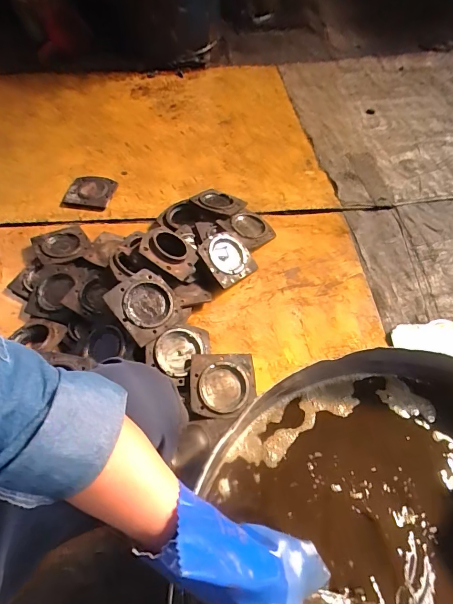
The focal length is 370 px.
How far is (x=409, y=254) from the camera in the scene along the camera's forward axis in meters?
1.299

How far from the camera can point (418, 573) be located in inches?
17.38

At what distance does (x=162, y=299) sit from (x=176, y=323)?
0.245ft

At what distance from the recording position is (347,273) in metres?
1.237

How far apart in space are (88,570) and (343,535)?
0.531 metres

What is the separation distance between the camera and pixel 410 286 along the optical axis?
119.6 centimetres

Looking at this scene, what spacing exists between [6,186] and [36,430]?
191.9 centimetres

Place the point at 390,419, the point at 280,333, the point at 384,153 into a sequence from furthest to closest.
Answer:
the point at 384,153, the point at 280,333, the point at 390,419

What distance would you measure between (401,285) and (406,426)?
0.755 m

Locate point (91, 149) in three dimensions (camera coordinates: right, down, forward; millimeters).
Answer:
(-922, -1047, 2533)

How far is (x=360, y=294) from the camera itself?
1.171 meters

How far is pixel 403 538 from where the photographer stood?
45.9cm

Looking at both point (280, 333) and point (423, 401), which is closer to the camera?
point (423, 401)

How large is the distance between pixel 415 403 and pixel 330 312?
570mm

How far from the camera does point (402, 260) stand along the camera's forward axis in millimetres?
1281

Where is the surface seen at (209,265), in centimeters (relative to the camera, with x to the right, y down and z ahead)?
(-5.3, -11.7, 116.9)

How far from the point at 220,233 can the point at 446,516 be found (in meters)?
1.018

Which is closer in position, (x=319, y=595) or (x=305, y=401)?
(x=319, y=595)

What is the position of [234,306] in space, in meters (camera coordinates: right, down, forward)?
(0.026, 0.014, 1.147)

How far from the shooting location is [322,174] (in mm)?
1755

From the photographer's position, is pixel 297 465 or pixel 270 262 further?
pixel 270 262

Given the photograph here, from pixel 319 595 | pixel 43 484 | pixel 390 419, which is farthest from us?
pixel 390 419

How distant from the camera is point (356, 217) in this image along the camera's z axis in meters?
1.449
